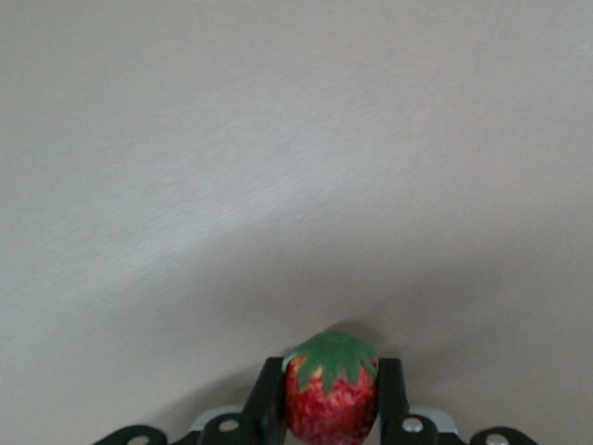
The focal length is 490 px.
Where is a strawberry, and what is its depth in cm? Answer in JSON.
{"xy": [331, 401], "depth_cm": 13.1}
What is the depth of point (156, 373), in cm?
16.1
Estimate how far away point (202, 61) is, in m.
0.170
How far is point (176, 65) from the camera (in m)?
0.169
